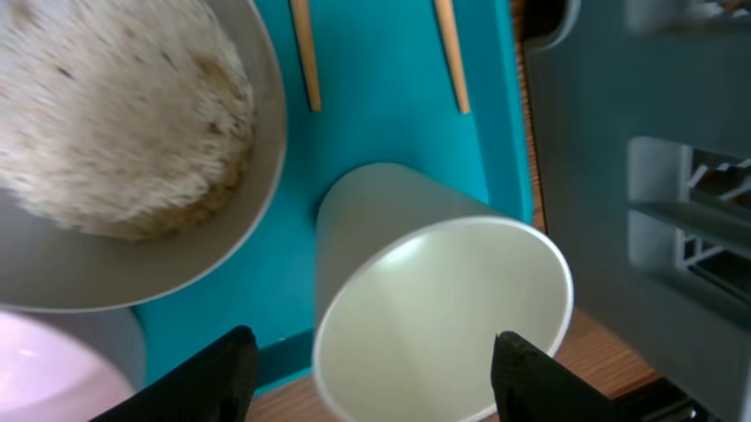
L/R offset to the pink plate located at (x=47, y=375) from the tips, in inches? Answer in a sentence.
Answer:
Laterally, the pink plate located at (x=47, y=375) lies away from the gripper tips by 5.7 inches left.
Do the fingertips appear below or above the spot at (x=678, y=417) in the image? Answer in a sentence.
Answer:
In the image, the fingertips are above the spot at (x=678, y=417).
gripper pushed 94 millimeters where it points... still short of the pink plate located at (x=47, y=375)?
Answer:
No
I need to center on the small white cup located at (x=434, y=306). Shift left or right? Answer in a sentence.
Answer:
Relative to my fingers, the small white cup located at (x=434, y=306) is on my right.
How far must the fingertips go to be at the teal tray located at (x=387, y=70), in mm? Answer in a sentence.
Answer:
The straight-line distance between the gripper tips and the teal tray located at (x=387, y=70) is 110 millimeters.
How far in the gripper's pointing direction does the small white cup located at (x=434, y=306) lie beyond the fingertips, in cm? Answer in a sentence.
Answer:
The forward distance from the fingertips along the tool axis to the small white cup located at (x=434, y=306) is 5.3 centimeters.
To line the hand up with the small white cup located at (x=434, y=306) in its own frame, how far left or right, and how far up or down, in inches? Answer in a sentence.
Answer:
Aligning the claw with the small white cup located at (x=434, y=306) in the gripper frame takes 1.0 inches right and 1.2 inches down.
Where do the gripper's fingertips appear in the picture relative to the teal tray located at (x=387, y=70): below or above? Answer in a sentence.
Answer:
In the picture, the gripper's fingertips are below the teal tray located at (x=387, y=70).
